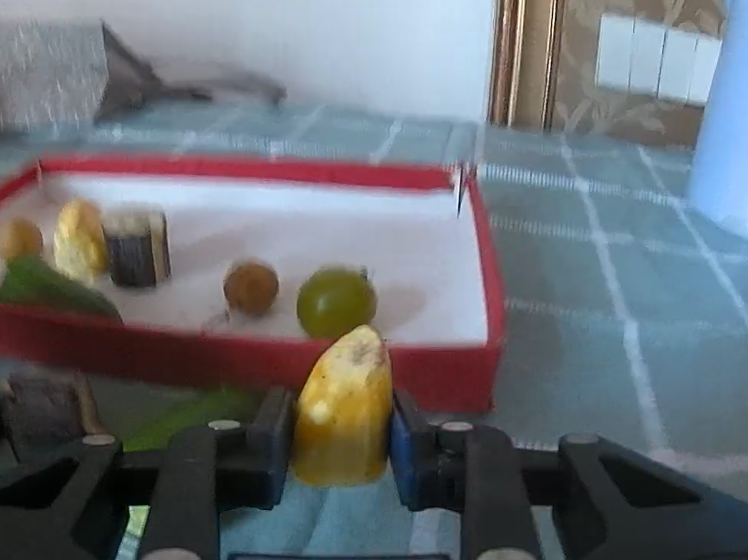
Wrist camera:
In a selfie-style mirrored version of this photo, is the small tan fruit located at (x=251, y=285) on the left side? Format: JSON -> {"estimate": "no"}
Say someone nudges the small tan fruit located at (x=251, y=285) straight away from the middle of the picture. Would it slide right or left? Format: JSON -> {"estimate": "left"}
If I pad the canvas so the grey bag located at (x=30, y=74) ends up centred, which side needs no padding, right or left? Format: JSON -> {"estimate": "right"}
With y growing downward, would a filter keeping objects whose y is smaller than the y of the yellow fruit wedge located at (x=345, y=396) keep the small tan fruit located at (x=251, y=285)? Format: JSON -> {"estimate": "yes"}
